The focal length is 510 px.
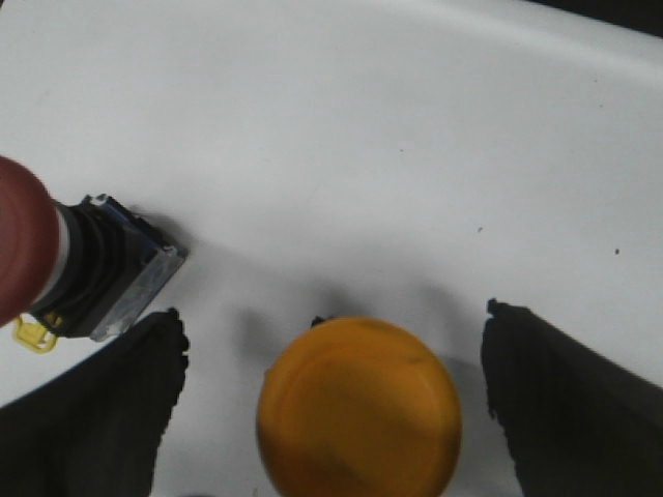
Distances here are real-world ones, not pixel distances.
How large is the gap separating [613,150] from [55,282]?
0.568 feet

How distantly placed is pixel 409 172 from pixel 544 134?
0.158 feet

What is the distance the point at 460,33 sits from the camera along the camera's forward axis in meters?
0.185

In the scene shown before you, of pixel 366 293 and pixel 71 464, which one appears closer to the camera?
pixel 71 464

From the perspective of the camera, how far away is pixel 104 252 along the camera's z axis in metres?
0.134

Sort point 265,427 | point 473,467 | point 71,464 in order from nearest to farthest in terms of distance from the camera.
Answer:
point 71,464
point 265,427
point 473,467

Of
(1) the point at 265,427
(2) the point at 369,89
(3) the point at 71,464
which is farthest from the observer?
(2) the point at 369,89

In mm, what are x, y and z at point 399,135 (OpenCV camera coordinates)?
(24, -32, 180)

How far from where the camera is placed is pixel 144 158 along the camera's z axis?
0.602 ft

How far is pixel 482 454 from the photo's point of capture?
0.161 metres

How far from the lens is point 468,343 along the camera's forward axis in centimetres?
16.6

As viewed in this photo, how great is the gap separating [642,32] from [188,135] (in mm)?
167

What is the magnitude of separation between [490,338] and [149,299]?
0.371 ft

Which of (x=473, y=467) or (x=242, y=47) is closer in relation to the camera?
(x=473, y=467)

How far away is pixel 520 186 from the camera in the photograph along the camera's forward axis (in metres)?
0.174

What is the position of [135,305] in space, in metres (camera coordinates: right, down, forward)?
(-0.064, 0.026, 0.166)

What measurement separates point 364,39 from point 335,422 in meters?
0.140

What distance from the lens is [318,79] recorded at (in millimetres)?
185

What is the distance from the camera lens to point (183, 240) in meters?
0.177

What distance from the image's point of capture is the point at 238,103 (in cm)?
18.5

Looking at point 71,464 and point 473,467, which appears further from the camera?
point 473,467

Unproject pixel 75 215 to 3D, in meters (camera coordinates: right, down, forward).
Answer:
(-0.064, -0.002, 0.127)

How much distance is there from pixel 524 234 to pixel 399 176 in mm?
46
